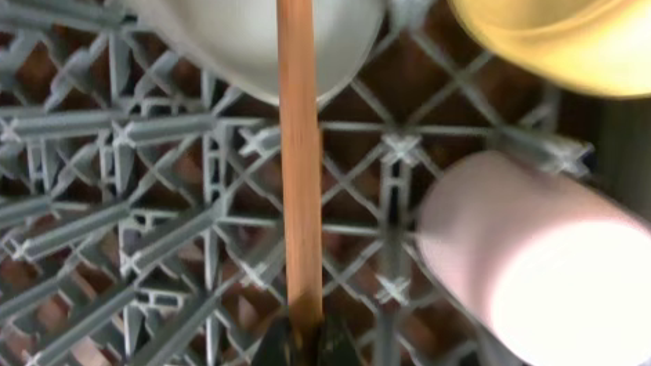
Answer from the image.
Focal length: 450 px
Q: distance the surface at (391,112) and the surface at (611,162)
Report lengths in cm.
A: approx. 10.4 centimetres
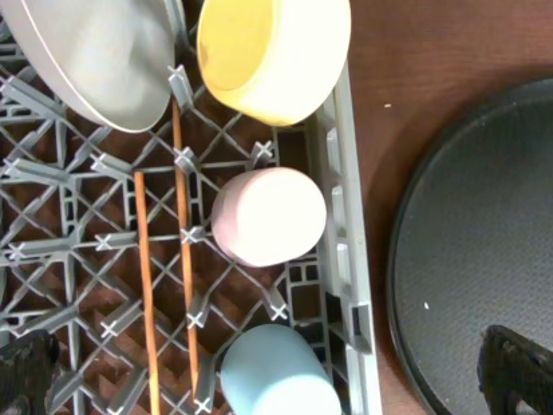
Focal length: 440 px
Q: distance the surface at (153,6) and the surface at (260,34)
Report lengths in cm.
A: approx. 13.3 centimetres
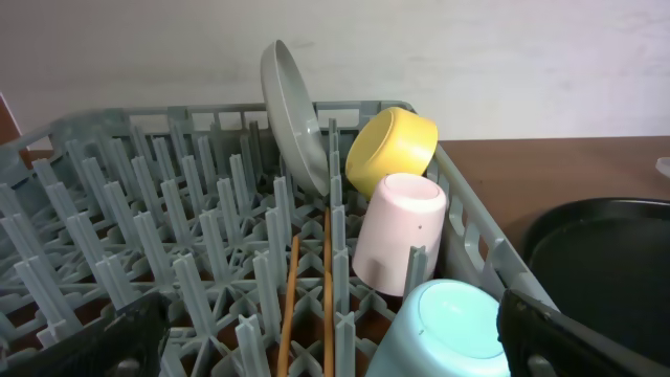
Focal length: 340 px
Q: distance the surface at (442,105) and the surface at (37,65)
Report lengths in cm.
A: approx. 67.9 centimetres
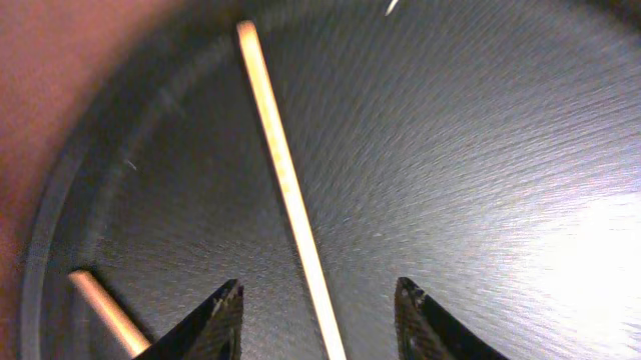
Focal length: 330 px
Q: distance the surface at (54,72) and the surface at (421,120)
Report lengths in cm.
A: approx. 18.3 centimetres
